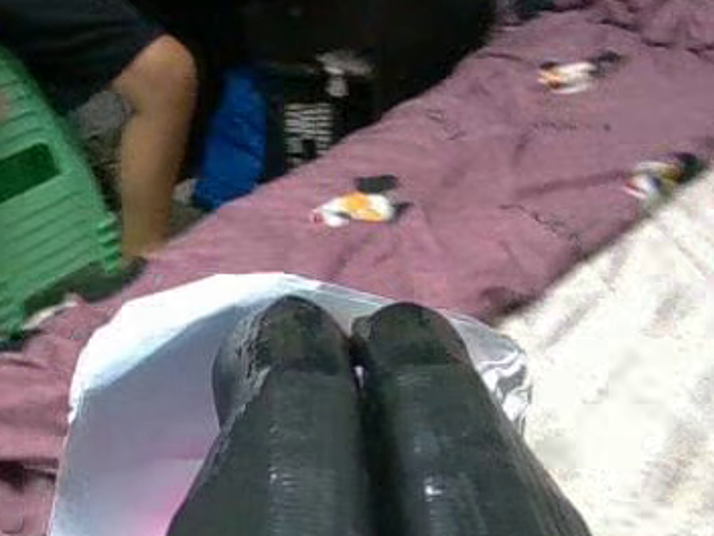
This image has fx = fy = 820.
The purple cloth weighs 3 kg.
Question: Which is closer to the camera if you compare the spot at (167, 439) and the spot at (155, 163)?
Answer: spot at (167, 439)

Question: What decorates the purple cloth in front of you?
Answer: It has scattered figures in white, orange and black, along with thin dark markings.

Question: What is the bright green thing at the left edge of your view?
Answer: It looks like a ribbed green plastic crate or bin.

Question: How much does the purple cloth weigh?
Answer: It weighs 3 kg.

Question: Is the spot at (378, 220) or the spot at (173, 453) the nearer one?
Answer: spot at (173, 453)

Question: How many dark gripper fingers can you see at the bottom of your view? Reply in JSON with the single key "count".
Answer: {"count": 2}

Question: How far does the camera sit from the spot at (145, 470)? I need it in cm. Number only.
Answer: 10.4

